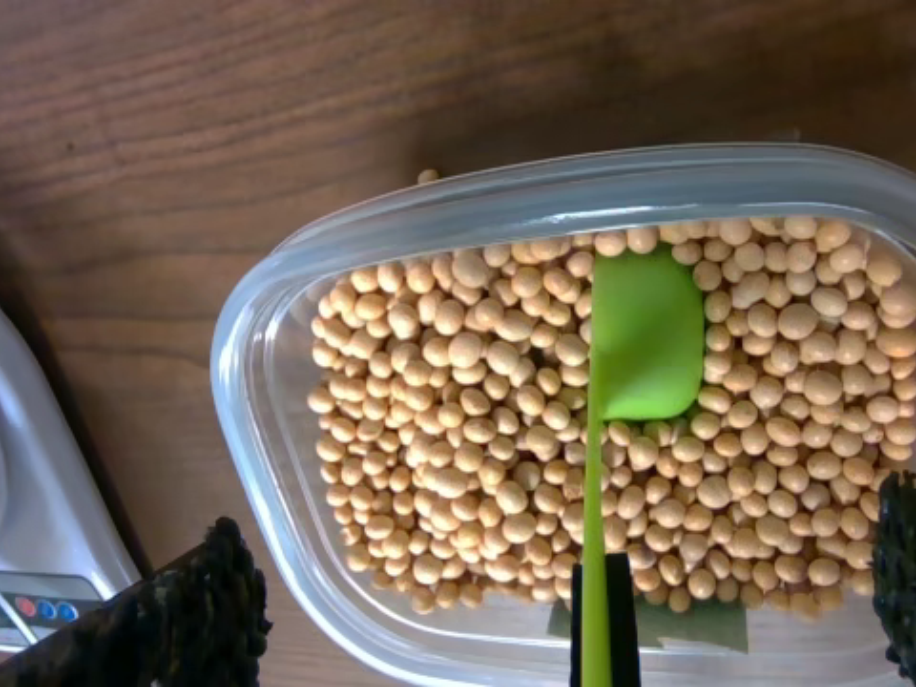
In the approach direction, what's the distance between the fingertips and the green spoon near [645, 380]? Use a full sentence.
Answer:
Only counting the approach direction, the green spoon near [645, 380] is forward of the fingertip plane by 4.7 centimeters.
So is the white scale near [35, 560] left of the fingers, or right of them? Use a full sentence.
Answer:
To reach the white scale near [35, 560], the hand has to go left.
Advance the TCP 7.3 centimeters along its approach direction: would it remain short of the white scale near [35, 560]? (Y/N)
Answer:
Y.
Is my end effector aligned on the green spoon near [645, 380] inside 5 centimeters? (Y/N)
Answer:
Y.
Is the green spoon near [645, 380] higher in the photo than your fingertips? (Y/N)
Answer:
Y.
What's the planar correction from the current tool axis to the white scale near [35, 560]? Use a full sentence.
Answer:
In the gripper frame, pointing the fingers straight at the white scale near [35, 560] calls for a shift of 22.5 centimeters left and 12.9 centimeters down.
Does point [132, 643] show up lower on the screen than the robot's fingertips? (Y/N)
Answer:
Y.
